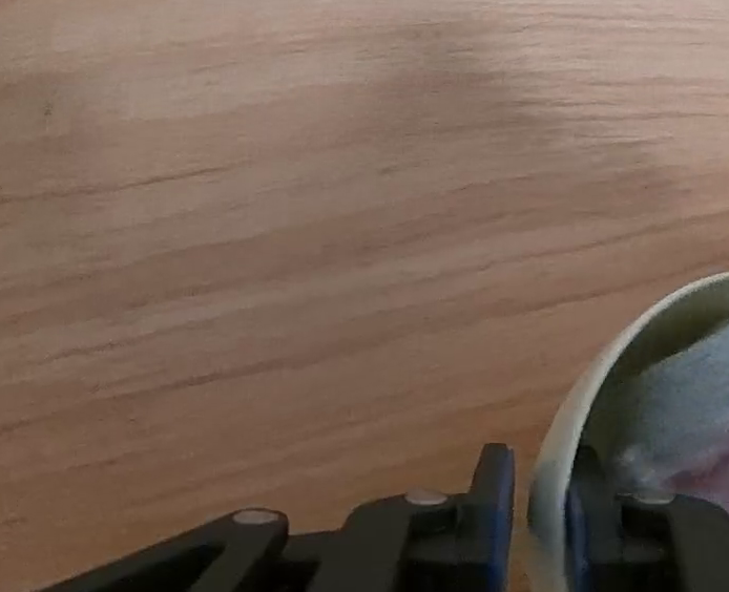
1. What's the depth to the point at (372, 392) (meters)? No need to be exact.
0.20 meters.
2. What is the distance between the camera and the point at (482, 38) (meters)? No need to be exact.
0.25 meters.
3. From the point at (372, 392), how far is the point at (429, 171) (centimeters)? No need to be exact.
7 centimeters.
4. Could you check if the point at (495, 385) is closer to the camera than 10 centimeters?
Nope.
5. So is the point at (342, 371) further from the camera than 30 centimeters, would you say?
Nope.
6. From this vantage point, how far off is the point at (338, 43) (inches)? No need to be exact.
9 inches.
